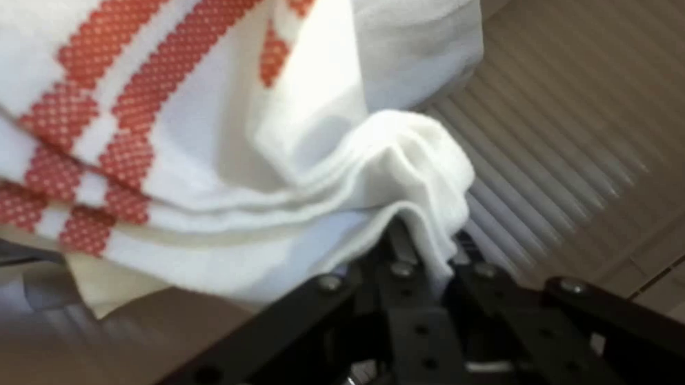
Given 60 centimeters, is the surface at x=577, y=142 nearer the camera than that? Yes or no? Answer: Yes.
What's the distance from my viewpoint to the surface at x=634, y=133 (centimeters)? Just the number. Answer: 34.1
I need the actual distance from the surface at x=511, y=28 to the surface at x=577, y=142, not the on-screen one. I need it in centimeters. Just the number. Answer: 9.1
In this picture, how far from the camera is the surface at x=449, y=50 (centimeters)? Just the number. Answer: 24.3
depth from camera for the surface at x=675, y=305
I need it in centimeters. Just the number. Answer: 31.7
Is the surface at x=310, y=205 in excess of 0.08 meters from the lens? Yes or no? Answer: Yes.
